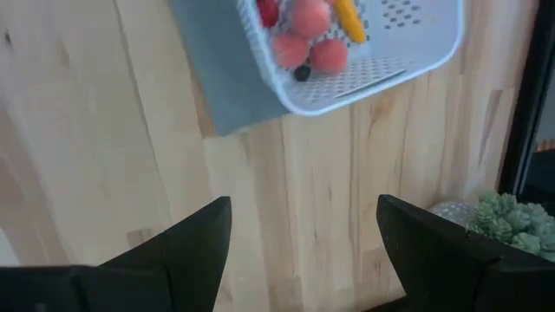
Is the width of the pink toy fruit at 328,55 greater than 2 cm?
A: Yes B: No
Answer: A: Yes
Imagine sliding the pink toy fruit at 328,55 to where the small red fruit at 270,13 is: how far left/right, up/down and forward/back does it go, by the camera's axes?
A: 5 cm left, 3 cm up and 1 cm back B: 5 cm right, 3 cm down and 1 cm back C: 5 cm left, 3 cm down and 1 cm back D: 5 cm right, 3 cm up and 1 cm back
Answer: A: 5 cm left, 3 cm up and 1 cm back
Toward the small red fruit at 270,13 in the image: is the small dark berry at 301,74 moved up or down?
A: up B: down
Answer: A: up
